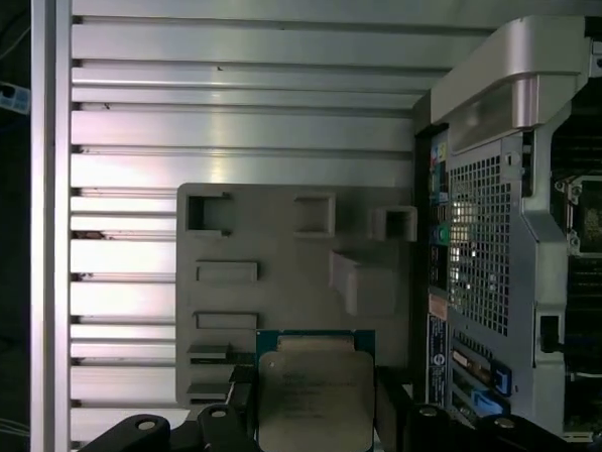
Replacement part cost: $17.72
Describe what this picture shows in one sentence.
A gripper holds a square metal-topped chip above a grey tray with raised slots, on a ridged metal surface beside an open computer case.
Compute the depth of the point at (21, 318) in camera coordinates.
Approx. 45 inches
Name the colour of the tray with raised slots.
Dark grey
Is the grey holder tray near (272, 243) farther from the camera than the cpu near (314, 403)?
Yes
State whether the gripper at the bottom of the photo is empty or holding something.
Holding something
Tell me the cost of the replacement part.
The replacement part costs $17.72.
